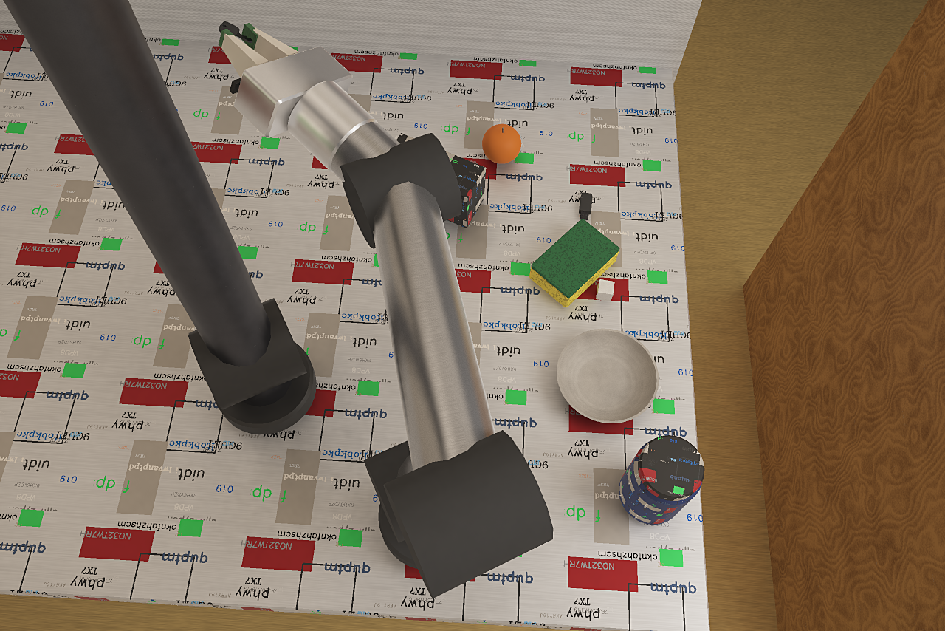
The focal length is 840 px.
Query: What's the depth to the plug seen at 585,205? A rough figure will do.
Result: Around 126 cm.
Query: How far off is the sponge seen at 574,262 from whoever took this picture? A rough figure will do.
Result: Its depth is about 118 cm.
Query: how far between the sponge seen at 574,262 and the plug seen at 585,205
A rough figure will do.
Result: Roughly 12 cm in a straight line.
